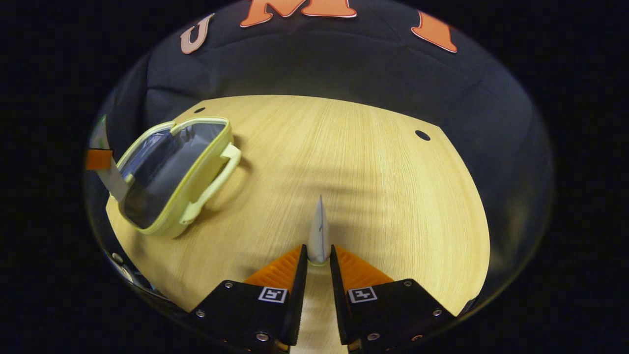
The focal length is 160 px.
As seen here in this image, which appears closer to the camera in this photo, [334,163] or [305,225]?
[305,225]

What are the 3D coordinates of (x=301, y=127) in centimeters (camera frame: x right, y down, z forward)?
(-3.4, -15.4, 37.6)

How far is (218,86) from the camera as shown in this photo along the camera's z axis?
47.4 centimetres

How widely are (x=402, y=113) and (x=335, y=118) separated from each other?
0.30m

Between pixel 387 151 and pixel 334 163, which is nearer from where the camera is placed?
pixel 334 163

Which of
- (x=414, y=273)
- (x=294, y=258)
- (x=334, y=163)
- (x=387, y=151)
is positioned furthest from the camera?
(x=387, y=151)

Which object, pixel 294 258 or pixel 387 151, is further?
pixel 387 151

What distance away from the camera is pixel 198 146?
0.31 meters

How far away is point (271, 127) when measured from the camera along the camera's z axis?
0.37 metres

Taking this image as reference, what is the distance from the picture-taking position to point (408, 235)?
0.687ft

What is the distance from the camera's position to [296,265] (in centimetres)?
10.4

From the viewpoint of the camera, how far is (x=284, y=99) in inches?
19.55

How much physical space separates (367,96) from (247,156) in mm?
459

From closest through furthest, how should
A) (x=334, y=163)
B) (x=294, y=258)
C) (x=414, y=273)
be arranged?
(x=294, y=258), (x=414, y=273), (x=334, y=163)

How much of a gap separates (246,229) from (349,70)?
1.814 ft

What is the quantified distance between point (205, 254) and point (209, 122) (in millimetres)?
311

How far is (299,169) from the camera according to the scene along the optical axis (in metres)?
0.29

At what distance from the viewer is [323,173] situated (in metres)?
0.28

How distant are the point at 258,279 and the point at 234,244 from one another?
14.0 centimetres

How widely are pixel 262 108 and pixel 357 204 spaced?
17.36 inches

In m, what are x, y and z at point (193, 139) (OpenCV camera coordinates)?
(-0.325, -0.128, 0.316)

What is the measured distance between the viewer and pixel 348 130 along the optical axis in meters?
0.38

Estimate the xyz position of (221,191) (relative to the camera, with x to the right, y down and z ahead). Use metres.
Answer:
(-0.165, 0.021, 0.244)
